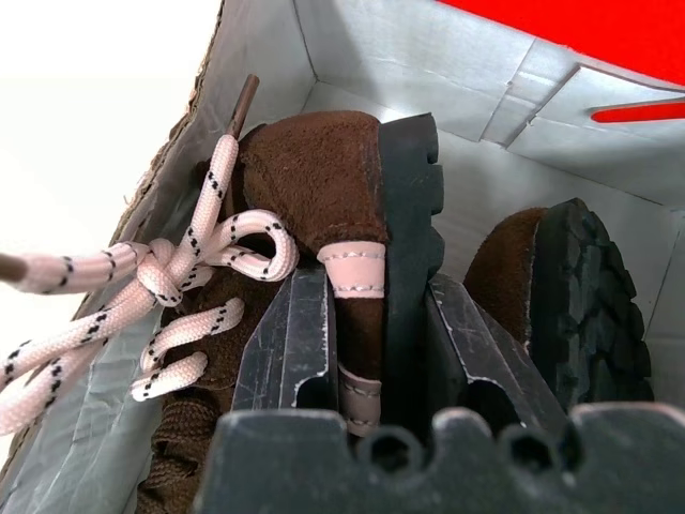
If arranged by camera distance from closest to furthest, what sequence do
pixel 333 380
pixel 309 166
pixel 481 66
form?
1. pixel 333 380
2. pixel 309 166
3. pixel 481 66

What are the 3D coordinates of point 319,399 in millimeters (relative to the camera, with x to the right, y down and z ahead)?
(-3, 21, 63)

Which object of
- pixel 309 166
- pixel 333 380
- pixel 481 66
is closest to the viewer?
pixel 333 380

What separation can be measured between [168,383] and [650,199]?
183 millimetres

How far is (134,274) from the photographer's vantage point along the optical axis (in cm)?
8.3

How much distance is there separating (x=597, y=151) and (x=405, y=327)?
114 millimetres

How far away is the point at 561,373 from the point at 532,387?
1.50 inches

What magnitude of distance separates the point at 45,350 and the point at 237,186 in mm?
50

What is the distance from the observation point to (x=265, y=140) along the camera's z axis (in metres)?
0.097

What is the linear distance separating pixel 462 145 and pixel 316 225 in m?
0.109

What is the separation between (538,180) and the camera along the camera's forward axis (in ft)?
0.553

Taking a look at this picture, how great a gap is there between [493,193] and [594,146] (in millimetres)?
38

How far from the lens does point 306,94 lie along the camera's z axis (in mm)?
172

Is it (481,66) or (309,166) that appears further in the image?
(481,66)

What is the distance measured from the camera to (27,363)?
0.067 meters

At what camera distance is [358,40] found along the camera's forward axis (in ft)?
0.458

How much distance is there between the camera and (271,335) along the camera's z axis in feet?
0.229

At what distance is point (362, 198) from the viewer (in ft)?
0.281

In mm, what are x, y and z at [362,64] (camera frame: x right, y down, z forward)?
(9, -70, 153)

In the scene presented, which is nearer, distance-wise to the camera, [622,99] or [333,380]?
[333,380]

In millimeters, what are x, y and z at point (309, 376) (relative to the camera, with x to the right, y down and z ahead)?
(-4, 17, 61)

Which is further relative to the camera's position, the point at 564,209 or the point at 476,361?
the point at 564,209

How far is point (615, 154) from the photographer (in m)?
0.144
